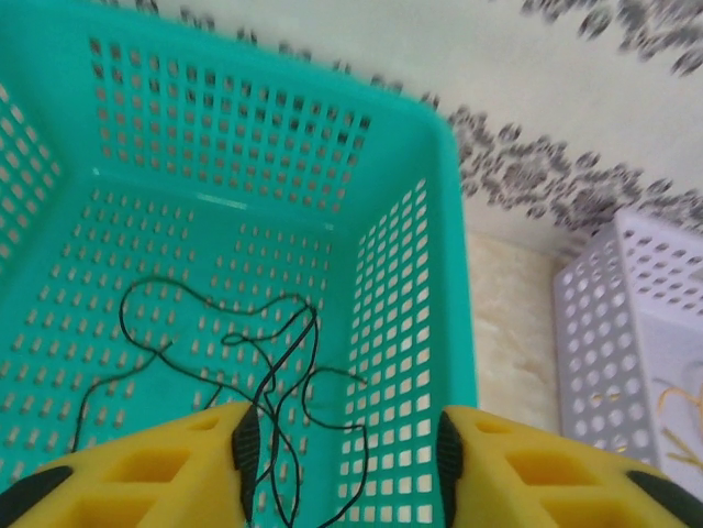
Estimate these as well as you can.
Measured from the camera, the point at x=143, y=174 is twenty-nine centimetres away.
The distance from the camera to the point at x=257, y=316 is twenty-seven centimetres.
Depth comparison of the point at x=276, y=308 and the point at x=124, y=463: the farther is the point at x=276, y=308.
From the viewpoint, the point at x=645, y=207 is farther than the point at x=288, y=342 by approximately five centimetres.
From the point at x=143, y=174 to the point at x=114, y=422 it is sixteen centimetres.
From the lens, the point at x=114, y=422 is about twenty-two centimetres away.
The distance of the point at x=645, y=207 from the point at x=257, y=316 is about thirty centimetres.
The Euclidean distance from the point at x=124, y=463 to the point at x=276, y=308 measures twenty-one centimetres.
